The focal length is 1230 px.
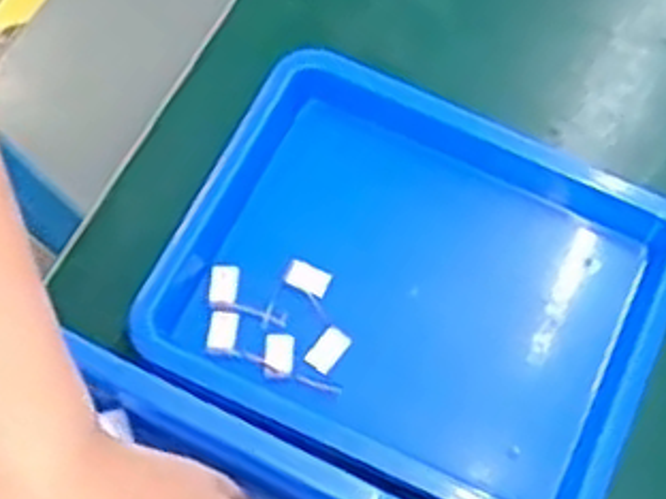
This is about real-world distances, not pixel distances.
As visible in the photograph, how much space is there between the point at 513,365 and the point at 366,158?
0.404ft

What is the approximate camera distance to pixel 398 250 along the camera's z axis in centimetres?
58.2

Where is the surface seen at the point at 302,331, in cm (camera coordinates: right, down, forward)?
(-1.4, 3.7, 56.6)

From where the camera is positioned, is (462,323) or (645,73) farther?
(645,73)

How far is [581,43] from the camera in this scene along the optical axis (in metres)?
0.635

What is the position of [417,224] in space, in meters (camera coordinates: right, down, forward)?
(0.040, -0.012, 0.588)

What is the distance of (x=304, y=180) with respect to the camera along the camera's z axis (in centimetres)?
59.0

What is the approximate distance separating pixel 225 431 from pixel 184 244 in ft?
0.351

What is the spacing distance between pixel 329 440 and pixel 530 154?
169mm

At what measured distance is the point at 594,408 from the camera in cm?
53.1

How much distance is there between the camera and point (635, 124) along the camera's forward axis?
24.43 inches

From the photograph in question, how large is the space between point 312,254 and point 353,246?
20 millimetres

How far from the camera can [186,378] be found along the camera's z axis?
20.97 inches

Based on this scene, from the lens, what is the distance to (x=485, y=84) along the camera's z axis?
627mm

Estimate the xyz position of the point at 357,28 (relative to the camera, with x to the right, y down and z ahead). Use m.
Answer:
(0.013, -0.116, 0.642)

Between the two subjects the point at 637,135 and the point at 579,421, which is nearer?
the point at 579,421

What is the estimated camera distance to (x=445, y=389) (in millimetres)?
557

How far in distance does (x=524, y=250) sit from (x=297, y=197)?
11.1 cm

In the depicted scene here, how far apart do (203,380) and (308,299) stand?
0.066 meters

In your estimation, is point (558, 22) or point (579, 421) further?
point (558, 22)

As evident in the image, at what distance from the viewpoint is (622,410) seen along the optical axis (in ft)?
1.719
